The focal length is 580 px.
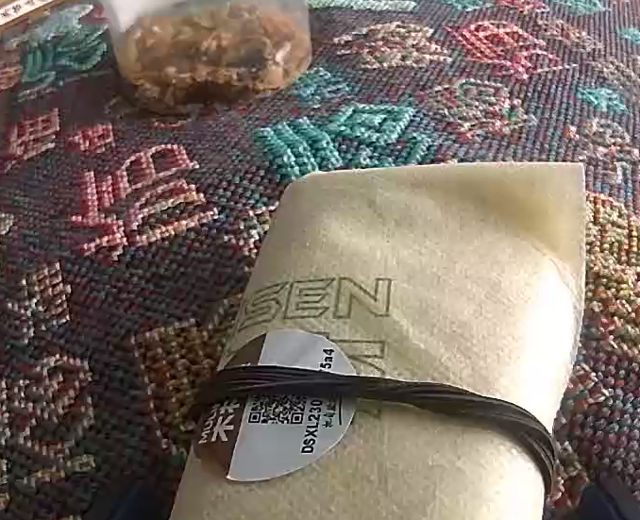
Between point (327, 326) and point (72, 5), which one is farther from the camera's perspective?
point (72, 5)

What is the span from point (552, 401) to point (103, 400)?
10.1 centimetres

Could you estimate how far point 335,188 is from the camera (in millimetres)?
132

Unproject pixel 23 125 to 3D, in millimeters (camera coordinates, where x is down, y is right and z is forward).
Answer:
(-61, -130, 229)

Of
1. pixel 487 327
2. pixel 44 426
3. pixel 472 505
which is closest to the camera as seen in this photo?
pixel 472 505

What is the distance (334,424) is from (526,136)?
0.14 meters

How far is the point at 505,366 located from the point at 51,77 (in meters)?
0.26

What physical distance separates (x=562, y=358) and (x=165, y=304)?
101 mm

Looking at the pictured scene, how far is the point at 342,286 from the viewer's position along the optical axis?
10.7 cm

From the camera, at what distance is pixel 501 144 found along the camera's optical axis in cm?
18.8

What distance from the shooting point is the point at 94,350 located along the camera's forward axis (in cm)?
14.3

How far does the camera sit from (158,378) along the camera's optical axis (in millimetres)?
135

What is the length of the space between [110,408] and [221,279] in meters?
0.05

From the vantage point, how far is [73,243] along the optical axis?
170 mm

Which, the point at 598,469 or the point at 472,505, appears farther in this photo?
the point at 598,469

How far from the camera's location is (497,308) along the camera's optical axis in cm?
10.1

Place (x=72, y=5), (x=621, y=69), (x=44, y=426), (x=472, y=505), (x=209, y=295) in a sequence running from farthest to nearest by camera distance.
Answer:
(x=72, y=5) > (x=621, y=69) > (x=209, y=295) > (x=44, y=426) > (x=472, y=505)

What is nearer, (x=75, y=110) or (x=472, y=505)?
(x=472, y=505)

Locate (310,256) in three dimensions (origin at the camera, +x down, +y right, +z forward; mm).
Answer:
(-1, -2, 115)

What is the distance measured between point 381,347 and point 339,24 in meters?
0.21

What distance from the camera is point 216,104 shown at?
0.713 ft

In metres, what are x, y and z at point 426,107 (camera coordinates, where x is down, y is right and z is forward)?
(-0.056, 0.038, 0.205)

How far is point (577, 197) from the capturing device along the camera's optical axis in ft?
0.40
